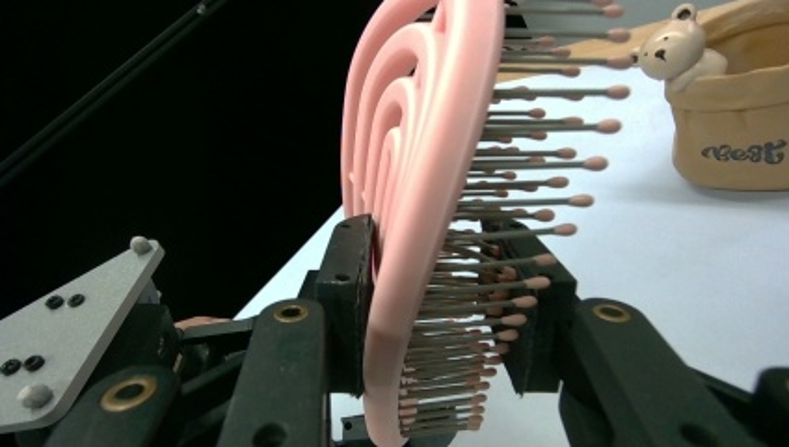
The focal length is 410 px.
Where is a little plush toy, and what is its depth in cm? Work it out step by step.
Location: (674, 58)
Edge pixels: (661, 27), (693, 81)
Size in pixels = sqrt((693 - 661)^2 + (81 - 27)^2) = 63 px
Actual size: about 3.1 cm
Distance from the camera = focal length * actual size / size in pixels = 410 * 3.1 / 63 = 20.2 cm
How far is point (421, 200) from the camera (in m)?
0.061
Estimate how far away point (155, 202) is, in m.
1.084
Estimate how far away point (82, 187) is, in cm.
99.1
